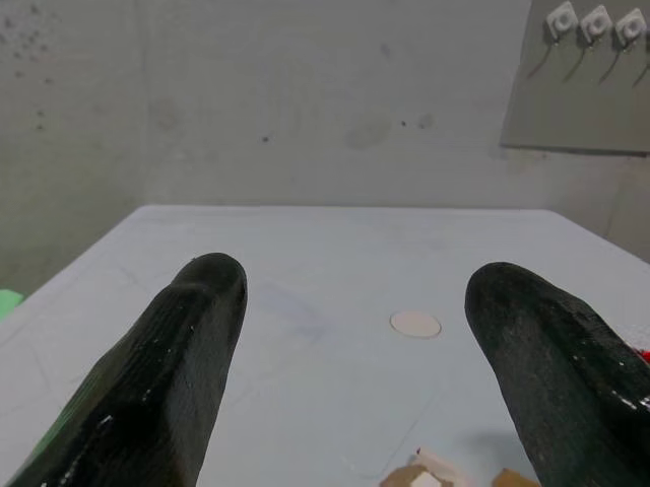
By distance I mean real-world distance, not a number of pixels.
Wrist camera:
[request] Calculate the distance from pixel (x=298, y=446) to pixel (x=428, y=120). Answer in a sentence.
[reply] The distance of pixel (x=298, y=446) from pixel (x=428, y=120) is about 25.7in.
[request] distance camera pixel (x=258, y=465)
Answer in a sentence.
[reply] The camera's distance to pixel (x=258, y=465) comes out to 9.8in.
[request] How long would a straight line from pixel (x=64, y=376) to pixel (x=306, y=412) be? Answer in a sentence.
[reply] Pixel (x=64, y=376) and pixel (x=306, y=412) sit about 7.5in from each other.
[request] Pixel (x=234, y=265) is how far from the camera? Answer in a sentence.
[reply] From where the picture was taken, pixel (x=234, y=265) is about 3.9in away.
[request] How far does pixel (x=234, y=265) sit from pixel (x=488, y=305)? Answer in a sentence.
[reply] Measured point to point, pixel (x=488, y=305) and pixel (x=234, y=265) are 2.3in apart.
